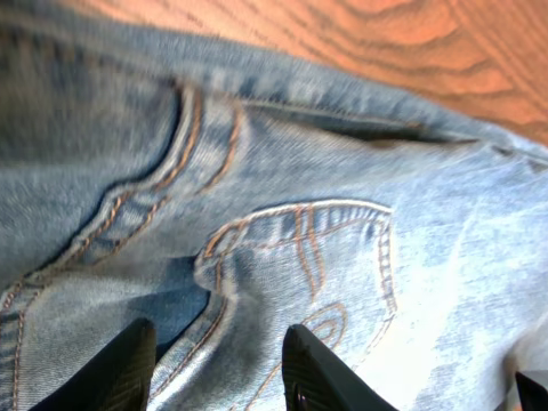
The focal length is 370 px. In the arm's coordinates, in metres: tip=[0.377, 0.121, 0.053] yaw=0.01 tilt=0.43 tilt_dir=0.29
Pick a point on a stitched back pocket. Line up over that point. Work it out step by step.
Stitched back pocket: pixel (292, 266)
Going straight down, the gripper lands at: (160, 246)
Offset right in the image ≈ 0.063 m
Offset up in the image ≈ -0.022 m
Image right, in the arm's axes = (cos(yaw), sin(yaw)) = (cos(0.01), sin(0.01)) = (1.000, 0.010)
Image up, in the arm's axes = (-sin(yaw), cos(yaw)) = (-0.010, 1.000)
Move = offset right * image right + offset up * image up = 0.063 * (1.000, 0.010) + (-0.022) * (-0.010, 1.000) = (0.063, -0.021) m
New position = tip + move = (0.377, 0.121) + (0.063, -0.021) = (0.440, 0.100) m
Length of the move = sqrt(0.063^2 + (-0.021)^2) = 0.066 m
Already lined up (within 0.02 m)? 0.066 >= 0.02, so no
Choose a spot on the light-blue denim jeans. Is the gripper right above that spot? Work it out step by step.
Light-blue denim jeans: pixel (120, 172)
Going straight down, the gripper lands at: (160, 246)
Offset right in the image ≈ -0.014 m
Offset up in the image ≈ 0.031 m
Image right, in the arm's axes = (cos(yaw), sin(yaw)) = (cos(0.01), sin(0.01)) = (1.000, 0.010)
Image up, in the arm's axes = (-sin(yaw), cos(yaw)) = (-0.010, 1.000)
Move = offset right * image right + offset up * image up = -0.014 * (1.000, 0.010) + 0.031 * (-0.010, 1.000) = (-0.014, 0.031) m
New position = tip + move = (0.377, 0.121) + (-0.014, 0.031) = (0.363, 0.152) m
Length of the move = sqrt((-0.014)^2 + 0.031^2) = 0.034 m
Lined up (within 0.02 m)? 0.034 >= 0.02, so no
